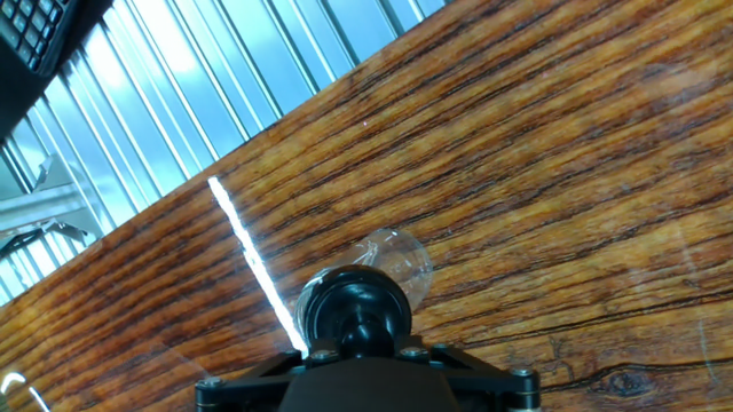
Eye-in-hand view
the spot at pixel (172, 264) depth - 514 millimeters
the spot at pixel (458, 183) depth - 370 millimeters
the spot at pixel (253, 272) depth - 473 millimeters
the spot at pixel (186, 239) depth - 497 millimeters
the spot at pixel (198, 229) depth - 487 millimeters
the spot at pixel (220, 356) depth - 521 millimeters
